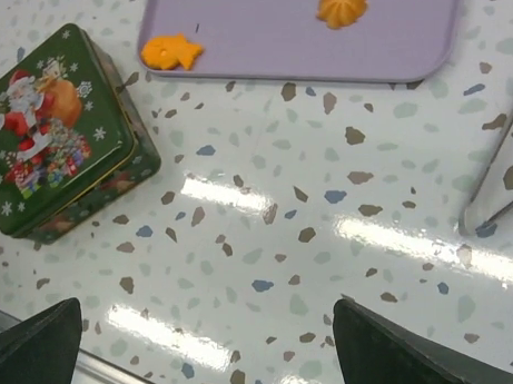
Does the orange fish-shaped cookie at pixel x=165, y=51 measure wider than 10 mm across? yes
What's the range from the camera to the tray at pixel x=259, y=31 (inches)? I'd say 16.9 in.
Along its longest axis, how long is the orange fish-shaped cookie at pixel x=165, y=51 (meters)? I make the orange fish-shaped cookie at pixel x=165, y=51 about 0.064 m.
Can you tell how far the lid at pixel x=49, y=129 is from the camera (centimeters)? I'd estimate 42.4 cm.
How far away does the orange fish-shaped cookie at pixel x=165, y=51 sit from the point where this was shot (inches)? Somewhere near 17.6 in.
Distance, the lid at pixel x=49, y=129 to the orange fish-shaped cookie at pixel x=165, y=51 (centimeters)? Best guess: 14.2 cm.
